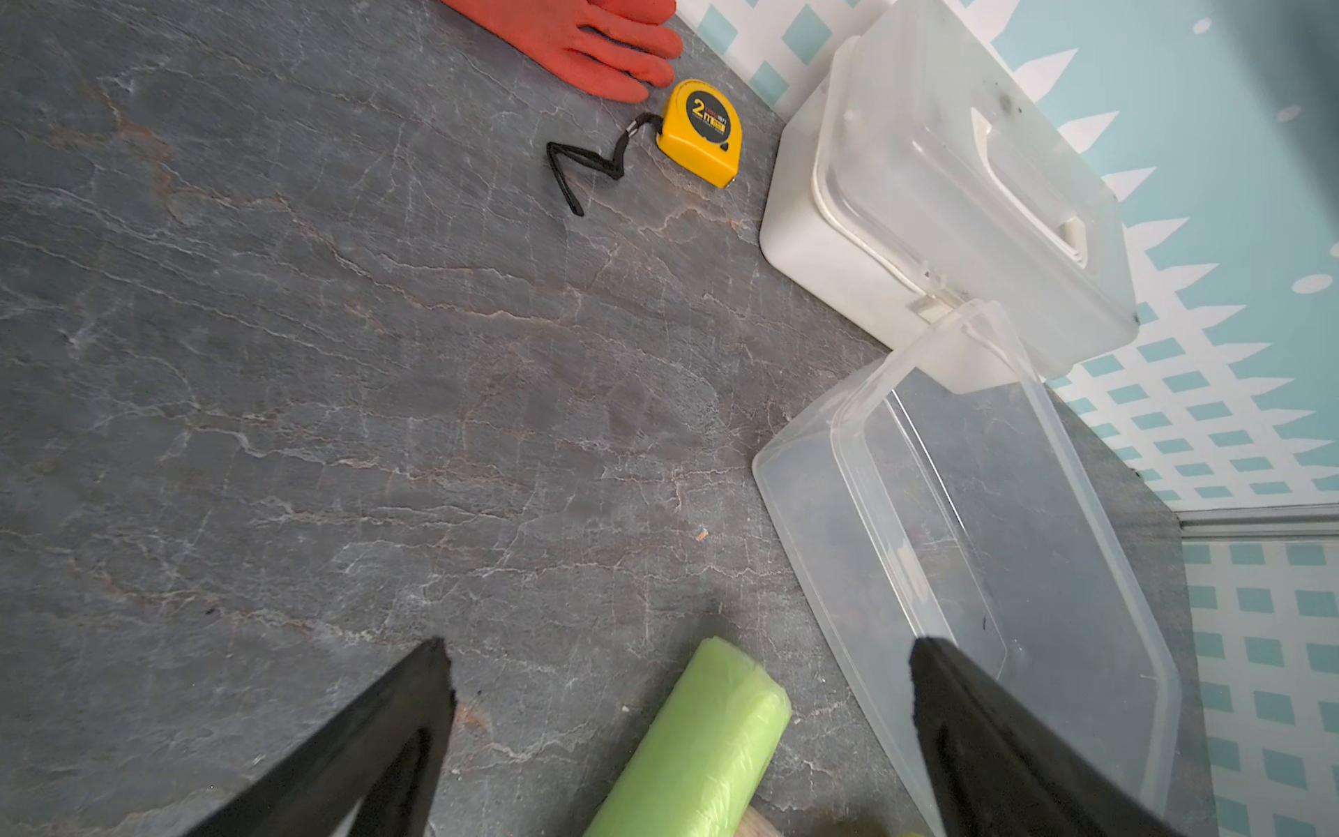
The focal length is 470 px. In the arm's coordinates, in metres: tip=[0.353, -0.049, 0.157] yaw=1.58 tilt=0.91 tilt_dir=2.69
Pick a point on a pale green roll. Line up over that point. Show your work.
Pale green roll: pixel (685, 786)
Going straight down, the gripper lands at: (518, 616)
Error right in the image ≈ 0.069 m
Error up in the image ≈ -0.065 m
Image right, in the arm's axes = (cos(yaw), sin(yaw)) = (cos(1.58), sin(1.58)) = (-0.009, 1.000)
Image up, in the arm's axes = (-sin(yaw), cos(yaw)) = (-1.000, -0.009)
Move = error right × image right + error up × image up = 0.069 × (-0.009, 1.000) + (-0.065) × (-1.000, -0.009) = (0.064, 0.070) m
Goal = tip + move = (0.353, -0.049) + (0.064, 0.070) = (0.417, 0.021) m
Distance to move = √(0.064² + 0.070²) = 0.095 m
Lined up to begin with (within 0.02 m)? 0.095 ≥ 0.02, so no
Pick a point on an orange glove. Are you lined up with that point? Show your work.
Orange glove: pixel (583, 56)
Going straight down, the gripper lands at: (518, 616)
Error right in the image ≈ 0.007 m
Error up in the image ≈ 0.312 m
Image right, in the arm's axes = (cos(yaw), sin(yaw)) = (cos(1.58), sin(1.58)) = (-0.009, 1.000)
Image up, in the arm's axes = (-sin(yaw), cos(yaw)) = (-1.000, -0.009)
Move = error right × image right + error up × image up = 0.007 × (-0.009, 1.000) + 0.312 × (-1.000, -0.009) = (-0.312, 0.004) m
Goal = tip + move = (0.353, -0.049) + (-0.312, 0.004) = (0.041, -0.045) m
Distance to move = √((-0.312)² + 0.004²) = 0.312 m
Lined up (within 0.02 m)? 0.312 ≥ 0.02, so no
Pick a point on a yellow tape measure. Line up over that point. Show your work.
Yellow tape measure: pixel (699, 137)
Going straight down, the gripper lands at: (518, 616)
Error right in the image ≈ 0.084 m
Error up in the image ≈ 0.273 m
Image right, in the arm's axes = (cos(yaw), sin(yaw)) = (cos(1.58), sin(1.58)) = (-0.009, 1.000)
Image up, in the arm's axes = (-sin(yaw), cos(yaw)) = (-1.000, -0.009)
Move = error right × image right + error up × image up = 0.084 × (-0.009, 1.000) + 0.273 × (-1.000, -0.009) = (-0.274, 0.082) m
Goal = tip + move = (0.353, -0.049) + (-0.274, 0.082) = (0.079, 0.033) m
Distance to move = √((-0.274)² + 0.082²) = 0.286 m
Lined up to begin with (within 0.02 m)? 0.286 ≥ 0.02, so no
